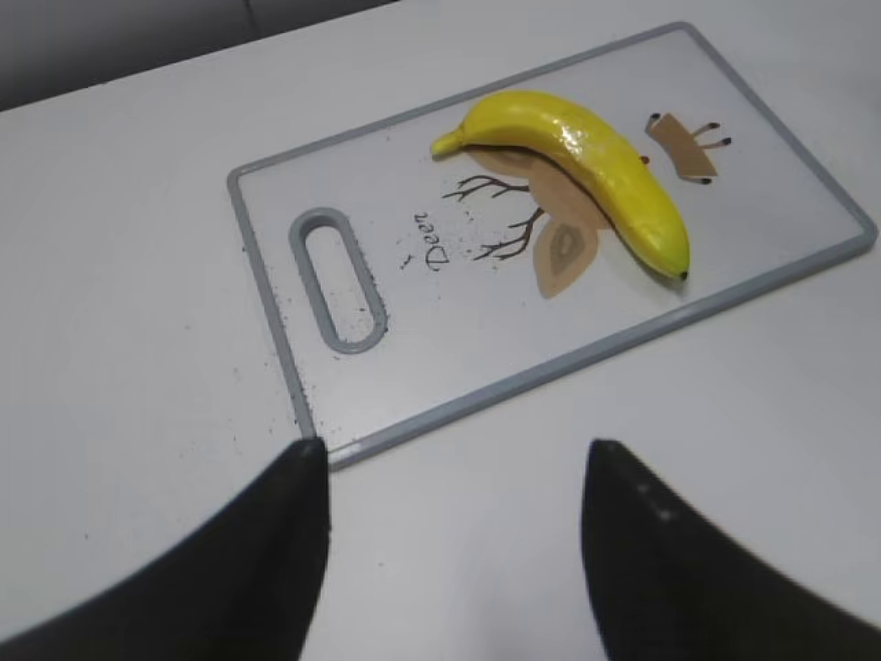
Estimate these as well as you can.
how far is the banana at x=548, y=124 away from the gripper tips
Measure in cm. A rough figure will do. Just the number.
34
